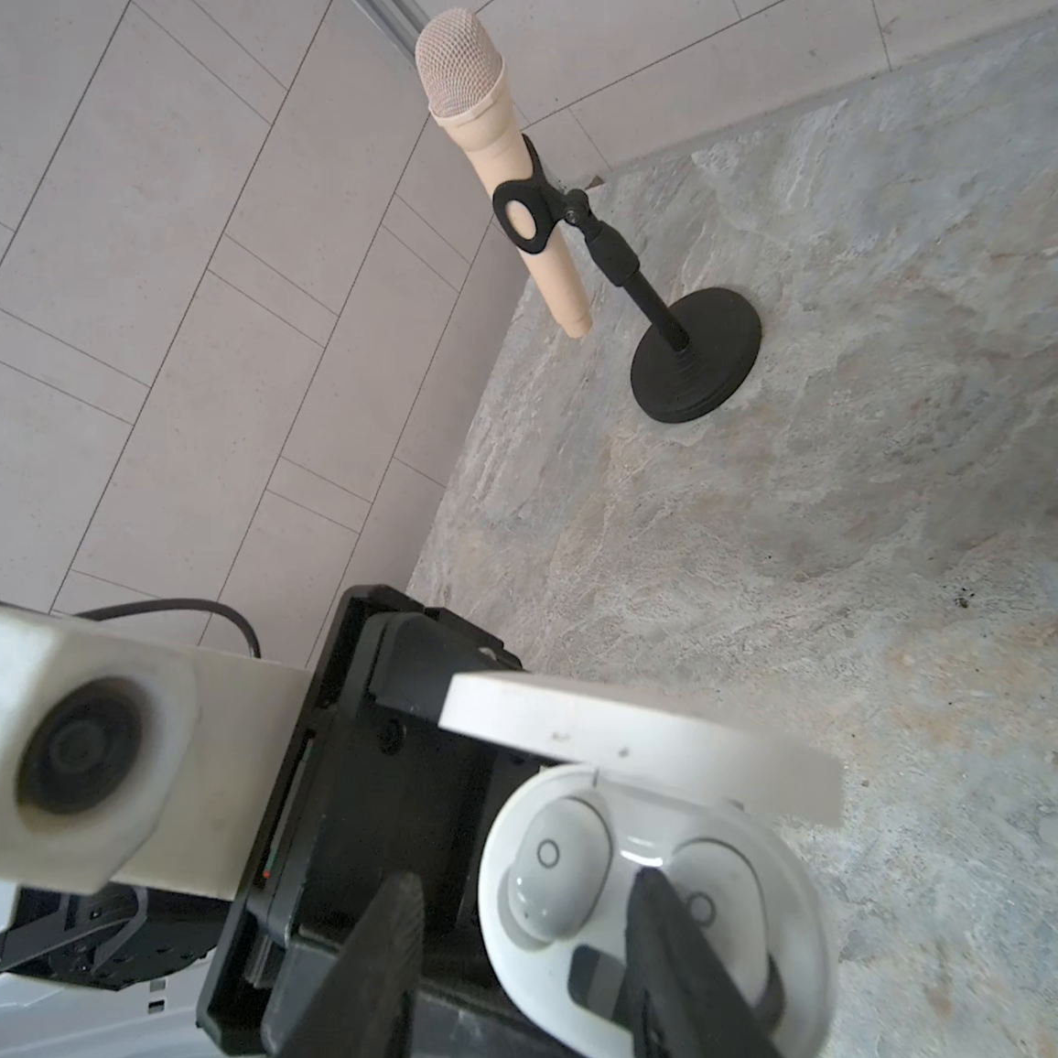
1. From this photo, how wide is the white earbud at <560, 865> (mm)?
I'd estimate 14 millimeters.
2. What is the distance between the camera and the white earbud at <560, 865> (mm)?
Roughly 99 millimeters.
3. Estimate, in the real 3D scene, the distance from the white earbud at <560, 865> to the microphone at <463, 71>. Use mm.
Just about 381 millimeters.
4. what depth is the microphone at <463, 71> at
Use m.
That's 0.341 meters.
